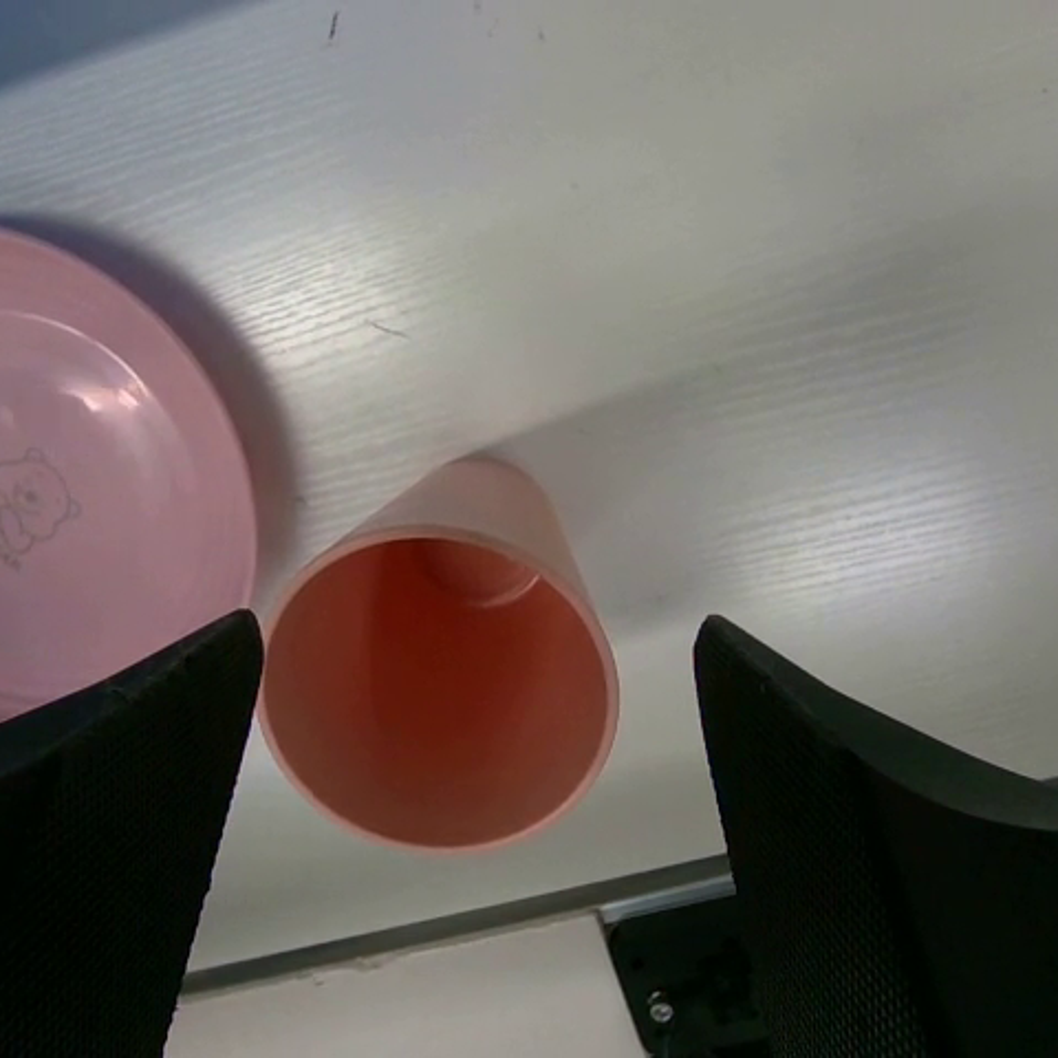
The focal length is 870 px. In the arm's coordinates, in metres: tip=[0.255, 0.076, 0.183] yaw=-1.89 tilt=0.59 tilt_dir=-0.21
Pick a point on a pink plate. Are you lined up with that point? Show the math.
Pink plate: pixel (20, 505)
Spot straight below the gripper: (500, 548)
Gap right in the picture ≈ -0.193 m
Gap up in the picture ≈ -0.024 m, after correcting for the viewing angle (in raw pixels, the point is above the landing spot)
Picture right, in the arm's axes = (cos(yaw), sin(yaw)) = (cos(-1.89), sin(-1.89)) = (-0.314, -0.949)
Picture up, in the arm's axes = (-sin(yaw), cos(yaw)) = (0.949, -0.314)
Move = gap right × picture right + gap up × picture up = -0.193 × (-0.314, -0.949) + (-0.024) × (0.949, -0.314) = (0.038, 0.191) m
Target = tip + move = (0.255, 0.076) + (0.038, 0.191) = (0.293, 0.267) m
Distance to move = √(0.038² + 0.191²) = 0.195 m
Lined up (within 0.02 m)? 0.195 ≥ 0.02, so no
